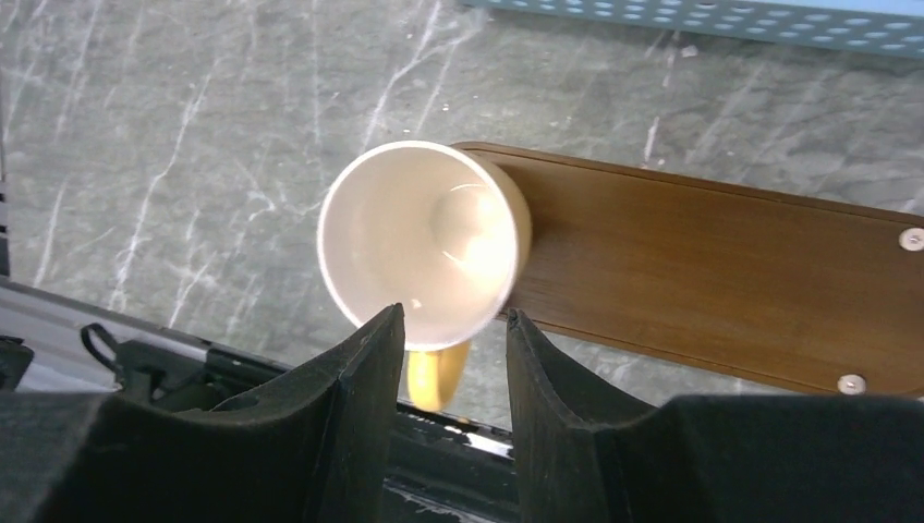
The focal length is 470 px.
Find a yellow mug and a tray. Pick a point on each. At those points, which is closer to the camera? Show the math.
Yellow mug: pixel (383, 220), depth ≈ 21.7 cm
Tray: pixel (752, 283), depth ≈ 24.7 cm
Comparison: 21.7 < 24.7
Answer: yellow mug
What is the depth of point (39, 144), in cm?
38.4
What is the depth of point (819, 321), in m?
0.24
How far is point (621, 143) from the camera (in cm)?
27.6
